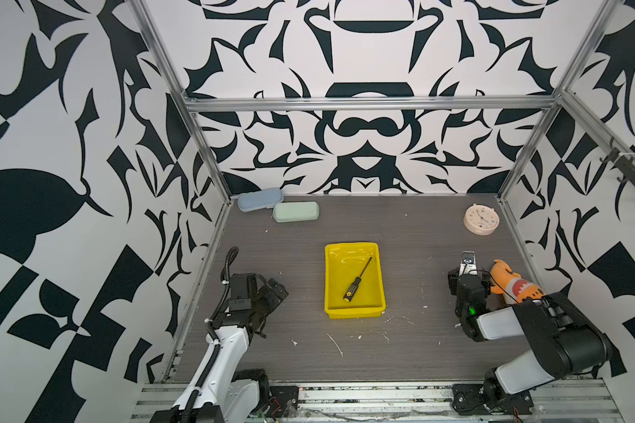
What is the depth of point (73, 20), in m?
0.594
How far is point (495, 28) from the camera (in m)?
0.804
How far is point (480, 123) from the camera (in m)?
1.036
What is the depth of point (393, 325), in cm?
89.0
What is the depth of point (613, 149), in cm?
71.0
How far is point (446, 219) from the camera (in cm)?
115.4
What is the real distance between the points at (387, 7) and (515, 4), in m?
0.336
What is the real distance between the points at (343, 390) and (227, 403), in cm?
33.6
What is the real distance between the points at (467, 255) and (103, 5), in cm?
108.6
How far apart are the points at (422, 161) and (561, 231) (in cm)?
53.3
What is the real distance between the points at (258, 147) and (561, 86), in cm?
103.7
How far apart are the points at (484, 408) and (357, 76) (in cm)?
99.3
